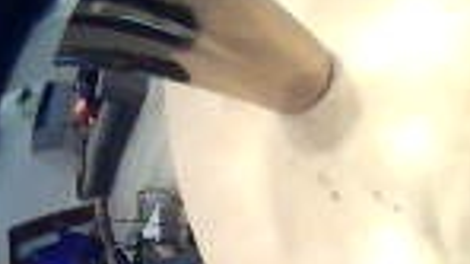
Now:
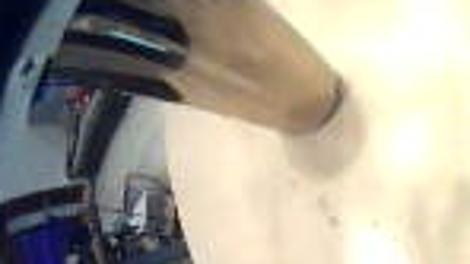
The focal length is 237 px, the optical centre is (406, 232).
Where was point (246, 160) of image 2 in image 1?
[248, 147]
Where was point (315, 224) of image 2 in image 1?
[318, 199]
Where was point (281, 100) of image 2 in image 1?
[275, 73]
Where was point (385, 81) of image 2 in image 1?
[379, 54]
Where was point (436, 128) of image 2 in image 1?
[434, 93]
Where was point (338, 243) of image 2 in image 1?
[342, 219]
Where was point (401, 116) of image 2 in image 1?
[398, 85]
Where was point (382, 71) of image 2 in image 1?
[376, 45]
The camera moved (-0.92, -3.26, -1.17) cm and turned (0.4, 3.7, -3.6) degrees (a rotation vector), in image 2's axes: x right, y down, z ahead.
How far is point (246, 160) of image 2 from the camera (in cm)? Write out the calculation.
Same point in image 1: (248, 147)
Lens distortion: too large to triangulate
Estimated depth ≈ 28.6 cm
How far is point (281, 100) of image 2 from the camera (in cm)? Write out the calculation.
Same point in image 1: (275, 73)
Lens distortion: too large to triangulate
Estimated depth ≈ 17.6 cm
